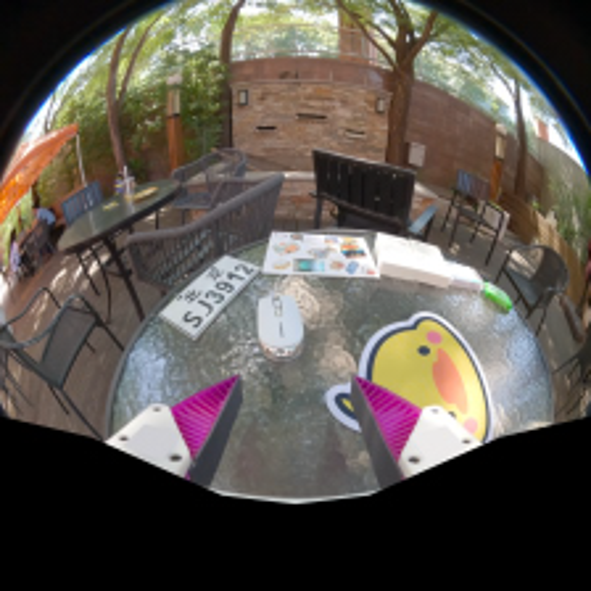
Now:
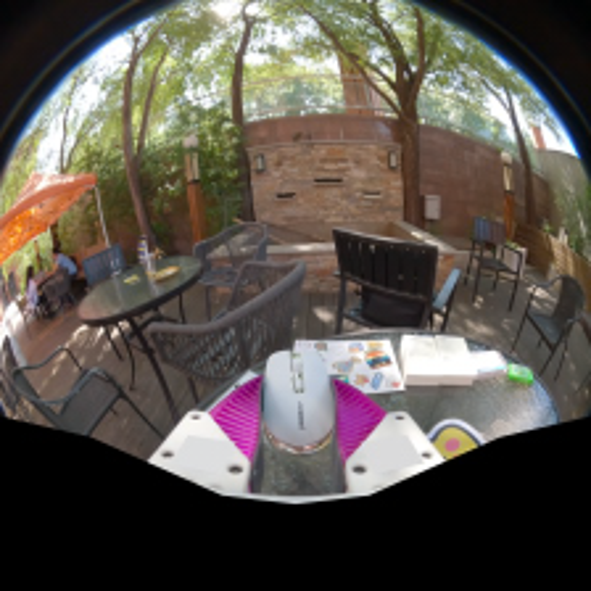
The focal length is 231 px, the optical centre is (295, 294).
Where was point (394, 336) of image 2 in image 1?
[369, 236]
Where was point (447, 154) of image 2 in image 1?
[438, 110]
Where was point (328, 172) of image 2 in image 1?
[312, 109]
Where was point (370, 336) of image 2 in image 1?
[346, 233]
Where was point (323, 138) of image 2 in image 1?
[310, 78]
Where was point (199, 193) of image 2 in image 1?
[178, 127]
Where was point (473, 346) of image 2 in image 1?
[448, 259]
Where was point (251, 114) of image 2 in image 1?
[239, 55]
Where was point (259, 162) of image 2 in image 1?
[243, 96]
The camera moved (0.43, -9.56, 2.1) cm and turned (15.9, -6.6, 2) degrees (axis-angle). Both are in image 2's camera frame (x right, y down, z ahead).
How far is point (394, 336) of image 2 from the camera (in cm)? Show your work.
Same point in image 1: (369, 236)
Lens distortion: too large to triangulate
Depth by eye ~ 49.0 cm
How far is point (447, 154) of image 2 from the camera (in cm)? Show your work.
Same point in image 1: (438, 110)
Lens distortion: too large to triangulate
Depth by eye ~ 309.6 cm
